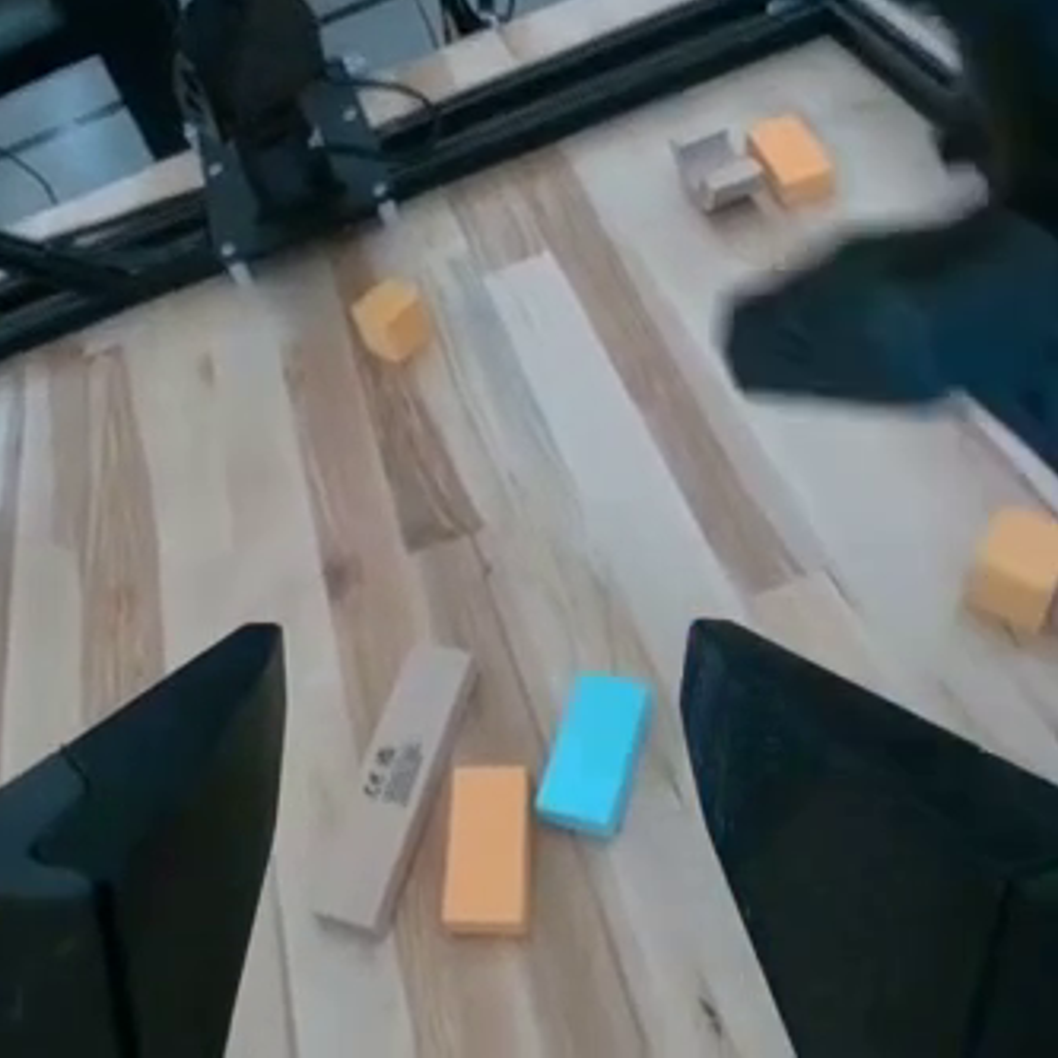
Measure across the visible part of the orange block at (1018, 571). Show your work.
Actual size ~ 4.3 cm
Opposite edges: (995, 619), (1046, 516)
Size in the image = sqrt((1046 - 995)**2 + (619 - 516)**2) = 115 px
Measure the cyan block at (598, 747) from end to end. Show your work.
Actual size ~ 6.4 cm
Opposite edges: (571, 829), (622, 678)
Size in the image = sqrt((622 - 571)**2 + (829 - 678)**2) = 159 px
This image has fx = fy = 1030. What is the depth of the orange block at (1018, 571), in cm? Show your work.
Depth = focal length * actual size / size in the image = 1030 * 4.3 / 115 = 38.5 cm
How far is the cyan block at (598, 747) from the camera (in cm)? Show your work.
Depth = focal length * actual size / size in the image = 1030 * 6.4 / 159 = 41.5 cm
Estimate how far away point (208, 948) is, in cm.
7.8
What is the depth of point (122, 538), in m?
0.58
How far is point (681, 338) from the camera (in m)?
0.55
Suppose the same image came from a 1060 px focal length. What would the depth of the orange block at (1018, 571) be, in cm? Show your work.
Depth = focal length * actual size / size in the image = 1060 * 4.3 / 115 = 39.6 cm
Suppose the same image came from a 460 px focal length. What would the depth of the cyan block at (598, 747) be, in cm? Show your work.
Depth = focal length * actual size / size in the image = 460 * 6.4 / 159 = 18.5 cm
